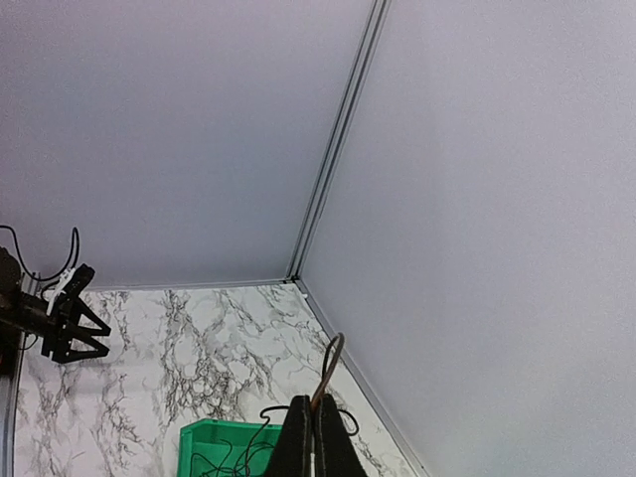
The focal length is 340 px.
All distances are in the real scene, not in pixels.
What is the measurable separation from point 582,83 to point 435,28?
0.33 meters

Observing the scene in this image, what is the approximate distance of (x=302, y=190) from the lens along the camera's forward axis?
89.9 cm

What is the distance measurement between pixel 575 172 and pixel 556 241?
99mm

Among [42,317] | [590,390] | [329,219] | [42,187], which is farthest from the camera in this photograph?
[329,219]

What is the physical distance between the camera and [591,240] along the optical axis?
0.34 m

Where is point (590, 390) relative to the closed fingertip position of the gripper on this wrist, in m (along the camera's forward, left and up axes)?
(0.222, -0.372, -0.153)

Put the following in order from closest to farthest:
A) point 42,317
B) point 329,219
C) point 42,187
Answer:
1. point 42,317
2. point 42,187
3. point 329,219

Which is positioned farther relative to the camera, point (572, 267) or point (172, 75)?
point (172, 75)

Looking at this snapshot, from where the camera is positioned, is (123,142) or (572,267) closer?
(572,267)

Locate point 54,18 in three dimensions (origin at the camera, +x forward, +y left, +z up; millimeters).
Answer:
(426, 480, 408)

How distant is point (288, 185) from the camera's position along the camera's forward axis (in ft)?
2.87

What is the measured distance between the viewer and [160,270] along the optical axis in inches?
33.17

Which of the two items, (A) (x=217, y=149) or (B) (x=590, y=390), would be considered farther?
(A) (x=217, y=149)

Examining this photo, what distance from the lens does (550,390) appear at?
1.217 feet

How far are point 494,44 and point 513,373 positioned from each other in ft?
1.73

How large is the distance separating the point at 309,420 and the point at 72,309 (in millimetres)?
530

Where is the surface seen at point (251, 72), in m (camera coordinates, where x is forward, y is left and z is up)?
(0.670, 0.124, 0.350)

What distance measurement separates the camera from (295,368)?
2.329ft

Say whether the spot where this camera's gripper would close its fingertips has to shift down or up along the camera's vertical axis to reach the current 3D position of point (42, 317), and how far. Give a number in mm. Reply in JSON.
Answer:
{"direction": "down", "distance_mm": 65}

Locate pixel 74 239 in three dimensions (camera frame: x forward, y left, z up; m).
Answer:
(0.683, 0.560, -0.010)

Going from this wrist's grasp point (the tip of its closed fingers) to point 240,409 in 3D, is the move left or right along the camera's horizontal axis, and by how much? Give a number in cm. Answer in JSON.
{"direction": "left", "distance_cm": 13.1}

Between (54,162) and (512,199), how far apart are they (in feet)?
2.83

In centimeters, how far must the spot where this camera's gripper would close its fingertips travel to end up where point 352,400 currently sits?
65.4

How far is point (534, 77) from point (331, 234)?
60.5cm

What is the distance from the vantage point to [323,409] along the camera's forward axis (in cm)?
8.2

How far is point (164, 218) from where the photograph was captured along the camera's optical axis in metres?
0.77

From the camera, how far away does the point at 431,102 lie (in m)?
0.58
